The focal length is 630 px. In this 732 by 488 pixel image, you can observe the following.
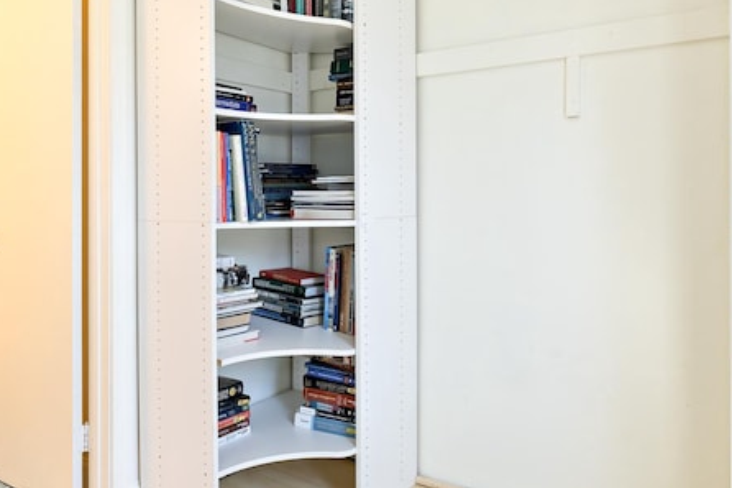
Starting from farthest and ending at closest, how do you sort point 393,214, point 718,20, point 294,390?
point 294,390, point 393,214, point 718,20

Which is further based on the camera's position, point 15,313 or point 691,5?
point 15,313

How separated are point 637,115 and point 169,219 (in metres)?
1.46

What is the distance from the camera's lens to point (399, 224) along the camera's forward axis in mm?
2230

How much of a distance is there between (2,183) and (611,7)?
218cm

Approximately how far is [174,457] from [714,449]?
160 centimetres

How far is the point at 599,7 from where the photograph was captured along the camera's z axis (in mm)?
1926

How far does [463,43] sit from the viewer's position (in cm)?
218

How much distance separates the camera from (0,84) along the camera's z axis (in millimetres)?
2287

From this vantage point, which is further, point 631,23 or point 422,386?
point 422,386

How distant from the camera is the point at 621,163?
6.29ft

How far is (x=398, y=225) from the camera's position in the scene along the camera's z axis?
2.22m

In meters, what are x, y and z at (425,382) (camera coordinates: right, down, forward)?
(0.22, 0.51, 2.36)

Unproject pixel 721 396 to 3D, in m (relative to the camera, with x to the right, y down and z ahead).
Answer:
(1.00, 0.43, 1.82)

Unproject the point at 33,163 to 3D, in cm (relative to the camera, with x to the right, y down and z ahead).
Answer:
(-116, -28, 217)

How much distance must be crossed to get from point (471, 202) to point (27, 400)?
171 cm

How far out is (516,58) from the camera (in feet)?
6.73

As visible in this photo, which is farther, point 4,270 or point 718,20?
point 4,270

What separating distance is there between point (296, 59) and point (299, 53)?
1.2 inches

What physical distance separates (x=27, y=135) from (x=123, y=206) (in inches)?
19.8

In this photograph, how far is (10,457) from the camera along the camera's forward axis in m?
2.32

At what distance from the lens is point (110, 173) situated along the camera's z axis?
200cm

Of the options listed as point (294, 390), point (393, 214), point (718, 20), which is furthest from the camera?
point (294, 390)
